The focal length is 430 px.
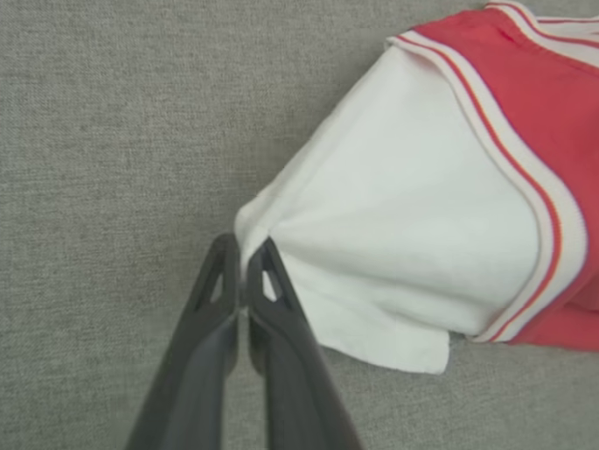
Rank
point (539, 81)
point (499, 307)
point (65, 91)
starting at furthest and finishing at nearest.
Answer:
point (539, 81) > point (499, 307) > point (65, 91)

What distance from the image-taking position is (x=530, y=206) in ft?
0.51

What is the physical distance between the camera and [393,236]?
135 millimetres

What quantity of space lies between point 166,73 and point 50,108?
0.05 metres

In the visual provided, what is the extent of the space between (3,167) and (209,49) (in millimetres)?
91

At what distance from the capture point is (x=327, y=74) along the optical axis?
0.19m

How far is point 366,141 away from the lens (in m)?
0.14

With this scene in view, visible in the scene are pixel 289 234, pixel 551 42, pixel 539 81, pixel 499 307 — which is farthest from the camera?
pixel 551 42

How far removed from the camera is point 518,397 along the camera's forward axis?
20.6cm

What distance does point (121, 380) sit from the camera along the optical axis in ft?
0.46

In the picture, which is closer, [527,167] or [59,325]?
[59,325]

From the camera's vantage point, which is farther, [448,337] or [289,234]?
[448,337]

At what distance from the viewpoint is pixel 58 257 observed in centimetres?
13.6

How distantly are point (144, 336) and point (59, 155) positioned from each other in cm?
7.1

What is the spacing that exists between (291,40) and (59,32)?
3.72 inches

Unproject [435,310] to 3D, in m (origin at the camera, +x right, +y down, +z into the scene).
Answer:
(0.047, 0.030, 0.161)

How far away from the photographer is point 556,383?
0.709 ft

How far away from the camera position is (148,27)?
16.0 centimetres

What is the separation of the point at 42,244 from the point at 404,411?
0.15 meters

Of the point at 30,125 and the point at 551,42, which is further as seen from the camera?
the point at 551,42

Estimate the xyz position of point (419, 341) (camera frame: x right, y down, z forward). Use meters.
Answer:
(0.045, 0.044, 0.173)

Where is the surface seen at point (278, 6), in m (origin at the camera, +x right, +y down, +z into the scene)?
(-0.009, -0.096, 0.185)

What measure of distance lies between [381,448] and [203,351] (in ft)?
0.45
